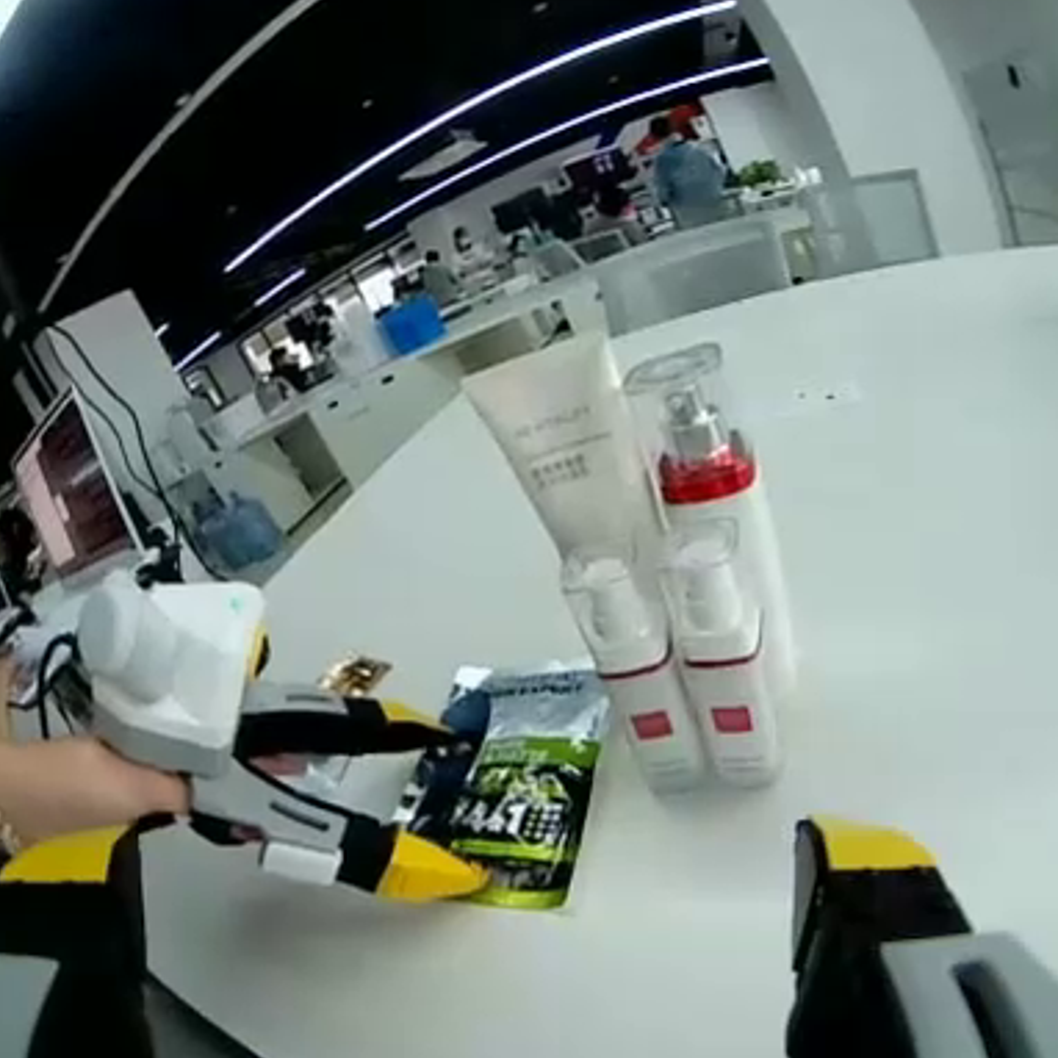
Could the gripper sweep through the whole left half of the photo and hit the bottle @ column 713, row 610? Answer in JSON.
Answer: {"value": "no"}
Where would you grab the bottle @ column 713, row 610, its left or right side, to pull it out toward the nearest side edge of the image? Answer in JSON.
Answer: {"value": "right"}
